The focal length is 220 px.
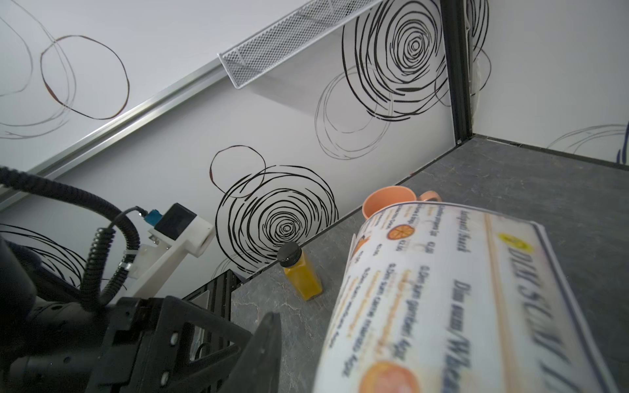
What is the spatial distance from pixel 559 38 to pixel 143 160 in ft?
2.581

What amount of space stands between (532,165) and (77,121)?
2.742ft

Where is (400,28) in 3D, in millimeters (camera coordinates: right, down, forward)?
(199, -337, 473)

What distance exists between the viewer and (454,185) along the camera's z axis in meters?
0.467

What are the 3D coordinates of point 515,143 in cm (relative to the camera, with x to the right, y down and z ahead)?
(46.9, -11.0, 49.6)

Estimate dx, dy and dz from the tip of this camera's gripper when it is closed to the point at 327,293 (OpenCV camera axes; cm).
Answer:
(3.6, 11.9, 31.3)

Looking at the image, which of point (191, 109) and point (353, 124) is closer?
point (191, 109)

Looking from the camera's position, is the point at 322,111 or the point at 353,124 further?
the point at 353,124

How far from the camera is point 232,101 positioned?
44.0cm

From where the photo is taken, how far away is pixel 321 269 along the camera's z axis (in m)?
0.456

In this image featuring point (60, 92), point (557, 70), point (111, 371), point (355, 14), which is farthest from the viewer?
point (557, 70)

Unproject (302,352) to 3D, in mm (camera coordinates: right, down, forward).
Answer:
(-10, 232, 349)

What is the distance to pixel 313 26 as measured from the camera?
1.247 feet

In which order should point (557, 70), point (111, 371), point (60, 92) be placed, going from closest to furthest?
1. point (111, 371)
2. point (60, 92)
3. point (557, 70)

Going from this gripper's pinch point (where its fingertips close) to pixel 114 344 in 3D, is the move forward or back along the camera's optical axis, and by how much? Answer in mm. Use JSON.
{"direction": "forward", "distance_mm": 46}

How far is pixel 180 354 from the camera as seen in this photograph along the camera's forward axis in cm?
16.0

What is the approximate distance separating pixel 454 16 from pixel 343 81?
271 millimetres

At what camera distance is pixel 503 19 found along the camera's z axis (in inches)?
17.22

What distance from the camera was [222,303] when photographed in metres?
0.503

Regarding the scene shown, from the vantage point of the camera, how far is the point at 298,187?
0.552m

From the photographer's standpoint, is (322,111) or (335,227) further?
(335,227)

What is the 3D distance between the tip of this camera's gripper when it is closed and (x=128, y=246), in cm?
18.9

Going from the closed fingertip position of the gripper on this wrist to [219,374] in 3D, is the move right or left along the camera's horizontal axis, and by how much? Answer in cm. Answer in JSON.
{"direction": "left", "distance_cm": 6.7}

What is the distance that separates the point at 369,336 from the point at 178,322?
0.149 metres

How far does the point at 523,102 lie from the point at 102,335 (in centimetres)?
73.7

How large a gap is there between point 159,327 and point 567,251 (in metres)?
0.474

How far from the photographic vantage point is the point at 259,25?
15.83 inches
